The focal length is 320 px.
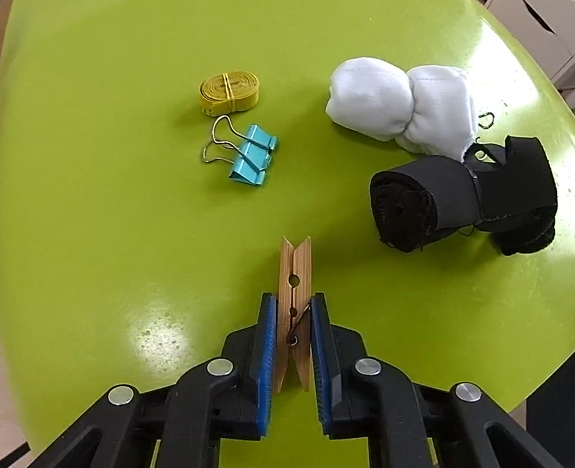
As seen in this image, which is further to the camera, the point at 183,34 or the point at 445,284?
the point at 183,34

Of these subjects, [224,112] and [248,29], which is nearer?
[224,112]

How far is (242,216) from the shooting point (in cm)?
14.1

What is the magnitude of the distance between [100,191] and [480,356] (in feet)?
0.667

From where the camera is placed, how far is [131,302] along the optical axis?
12.9 centimetres

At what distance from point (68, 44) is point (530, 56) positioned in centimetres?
38.9

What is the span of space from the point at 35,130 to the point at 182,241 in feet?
0.437

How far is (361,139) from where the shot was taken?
6.04 inches

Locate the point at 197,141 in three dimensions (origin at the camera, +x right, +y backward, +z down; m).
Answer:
(-0.044, -0.150, -0.045)

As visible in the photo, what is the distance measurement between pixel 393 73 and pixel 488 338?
132mm

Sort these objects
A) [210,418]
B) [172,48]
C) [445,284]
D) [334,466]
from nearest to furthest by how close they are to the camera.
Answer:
1. [210,418]
2. [334,466]
3. [445,284]
4. [172,48]

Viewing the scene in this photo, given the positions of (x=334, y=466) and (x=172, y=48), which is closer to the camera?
(x=334, y=466)

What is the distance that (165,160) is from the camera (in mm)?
147

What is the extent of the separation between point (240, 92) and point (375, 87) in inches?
2.53

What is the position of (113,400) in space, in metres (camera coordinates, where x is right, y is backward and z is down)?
(-0.043, -0.064, 0.041)

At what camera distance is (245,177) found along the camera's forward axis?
0.137 metres

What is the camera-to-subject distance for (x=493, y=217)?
0.111 m

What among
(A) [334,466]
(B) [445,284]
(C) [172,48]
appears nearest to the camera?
(A) [334,466]

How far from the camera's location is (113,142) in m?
0.149

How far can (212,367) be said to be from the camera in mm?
78

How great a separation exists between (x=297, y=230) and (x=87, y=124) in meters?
0.134

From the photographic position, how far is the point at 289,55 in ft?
0.547

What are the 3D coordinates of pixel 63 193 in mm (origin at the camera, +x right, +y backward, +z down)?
(-119, -141, -21)
